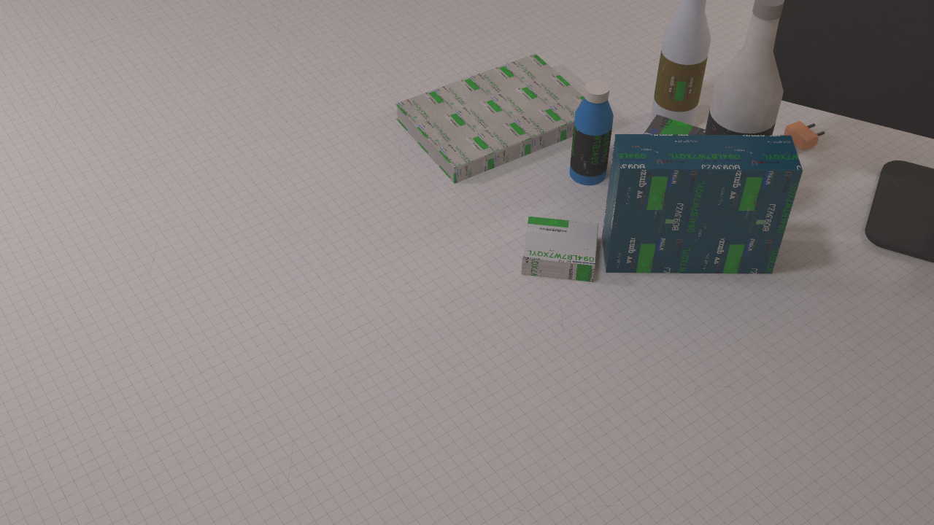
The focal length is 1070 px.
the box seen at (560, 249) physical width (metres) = 0.08
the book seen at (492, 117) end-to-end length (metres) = 0.23
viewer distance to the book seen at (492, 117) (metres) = 1.43
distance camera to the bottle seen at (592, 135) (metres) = 1.31
